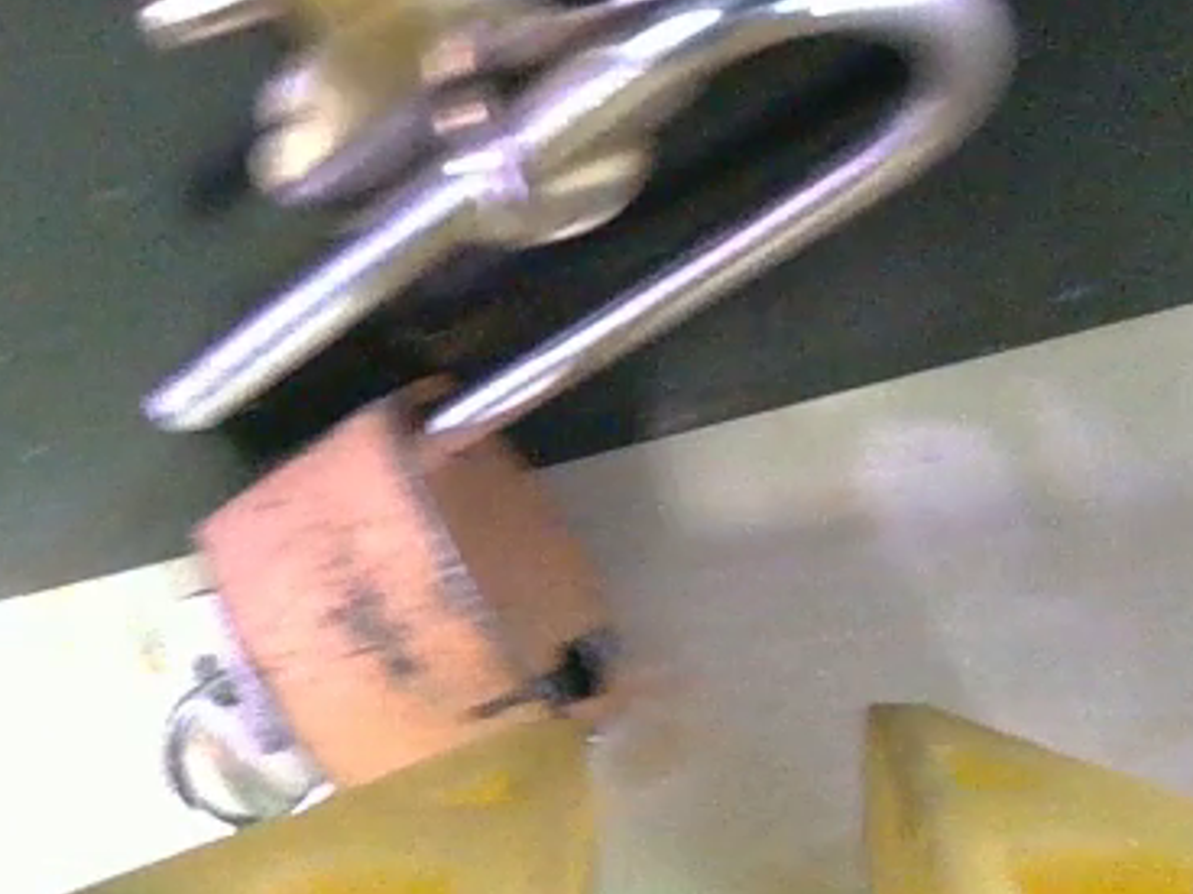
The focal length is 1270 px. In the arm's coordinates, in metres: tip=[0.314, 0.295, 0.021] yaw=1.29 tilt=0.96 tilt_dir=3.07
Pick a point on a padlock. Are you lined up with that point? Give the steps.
Padlock: pixel (380, 604)
Going straight down, the gripper lands at: (767, 789)
Error right in the picture ≈ -0.020 m
Error up in the picture ≈ 0.010 m
Picture right, in the arm's axes = (cos(yaw), sin(yaw)) = (cos(1.29), sin(1.29)) = (0.277, 0.961)
Picture up, in the arm's axes = (-sin(yaw), cos(yaw)) = (-0.961, 0.277)
Move = error right × picture right + error up × picture up = -0.020 × (0.277, 0.961) + 0.010 × (-0.961, 0.277) = (-0.015, -0.016) m
Target = tip + move = (0.314, 0.295) + (-0.015, -0.016) = (0.299, 0.279) m
Distance to move = √((-0.015)² + (-0.016)²) = 0.022 m
Lined up (within 0.02 m)? 0.022 ≥ 0.02, so no
